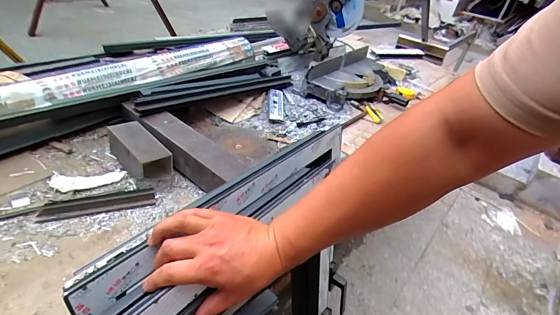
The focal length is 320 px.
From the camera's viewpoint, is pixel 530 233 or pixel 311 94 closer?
pixel 311 94

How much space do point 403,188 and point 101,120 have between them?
94.5cm

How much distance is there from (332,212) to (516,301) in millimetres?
1639

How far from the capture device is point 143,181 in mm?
782

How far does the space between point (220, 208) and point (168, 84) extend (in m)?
0.747

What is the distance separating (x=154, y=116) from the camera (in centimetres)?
92.0

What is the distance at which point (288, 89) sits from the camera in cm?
136.5

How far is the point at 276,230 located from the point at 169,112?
0.677 m

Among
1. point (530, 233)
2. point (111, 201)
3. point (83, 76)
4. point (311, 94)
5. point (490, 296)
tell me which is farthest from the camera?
point (530, 233)

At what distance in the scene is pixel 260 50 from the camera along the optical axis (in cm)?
167.3

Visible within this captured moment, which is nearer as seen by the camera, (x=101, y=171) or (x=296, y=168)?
(x=296, y=168)

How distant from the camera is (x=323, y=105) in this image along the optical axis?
129.6 cm

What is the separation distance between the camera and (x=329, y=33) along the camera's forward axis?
1.481 m

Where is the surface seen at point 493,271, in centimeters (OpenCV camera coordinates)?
(107.4, 57.2, 162.3)

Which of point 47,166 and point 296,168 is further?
point 47,166

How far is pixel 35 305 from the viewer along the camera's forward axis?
53.0cm

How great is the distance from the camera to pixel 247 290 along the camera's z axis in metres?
0.392

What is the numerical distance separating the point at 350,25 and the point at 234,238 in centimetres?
129.1

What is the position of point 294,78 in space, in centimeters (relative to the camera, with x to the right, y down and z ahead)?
(6.4, -35.0, 142.7)

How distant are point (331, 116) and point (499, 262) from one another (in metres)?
1.253

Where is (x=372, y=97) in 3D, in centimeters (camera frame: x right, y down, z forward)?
(39.0, -25.3, 136.5)

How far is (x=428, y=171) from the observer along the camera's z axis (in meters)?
0.329

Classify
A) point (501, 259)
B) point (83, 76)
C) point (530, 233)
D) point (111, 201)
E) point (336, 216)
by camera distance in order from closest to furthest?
point (336, 216), point (111, 201), point (83, 76), point (501, 259), point (530, 233)
